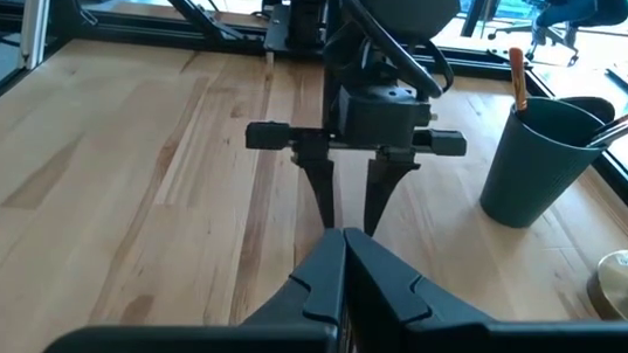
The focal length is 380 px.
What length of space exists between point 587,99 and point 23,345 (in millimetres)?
668

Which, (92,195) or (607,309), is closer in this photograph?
(607,309)

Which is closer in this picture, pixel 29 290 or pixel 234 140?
pixel 29 290

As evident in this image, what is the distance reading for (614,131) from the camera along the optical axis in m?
0.30

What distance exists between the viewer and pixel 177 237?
32.0cm

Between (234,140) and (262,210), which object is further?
(234,140)

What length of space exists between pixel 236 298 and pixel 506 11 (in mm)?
3608

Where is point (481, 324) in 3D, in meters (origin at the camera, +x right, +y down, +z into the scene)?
(0.016, 0.015, 0.037)

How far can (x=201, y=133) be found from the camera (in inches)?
17.04

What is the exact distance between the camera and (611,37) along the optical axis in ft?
10.80

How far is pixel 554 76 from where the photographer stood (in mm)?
2793

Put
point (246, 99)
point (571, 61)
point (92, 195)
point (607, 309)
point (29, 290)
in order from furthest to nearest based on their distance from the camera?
point (571, 61)
point (246, 99)
point (92, 195)
point (607, 309)
point (29, 290)

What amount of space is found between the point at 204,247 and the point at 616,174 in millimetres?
462

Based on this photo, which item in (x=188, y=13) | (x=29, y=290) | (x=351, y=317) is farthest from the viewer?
(x=188, y=13)

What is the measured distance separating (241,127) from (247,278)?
20.8 centimetres

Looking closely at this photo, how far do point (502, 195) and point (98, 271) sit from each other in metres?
0.35

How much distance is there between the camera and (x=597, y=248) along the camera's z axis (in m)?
0.36

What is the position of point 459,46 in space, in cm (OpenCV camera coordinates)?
(26.0, -23.4, 67.7)

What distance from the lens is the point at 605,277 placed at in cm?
31.4

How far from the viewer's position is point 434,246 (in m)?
0.34

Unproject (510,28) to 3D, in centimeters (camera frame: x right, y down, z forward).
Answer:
(163.4, -123.3, 313.5)

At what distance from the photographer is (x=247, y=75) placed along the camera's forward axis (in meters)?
0.55

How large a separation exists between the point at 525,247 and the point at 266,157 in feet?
0.90
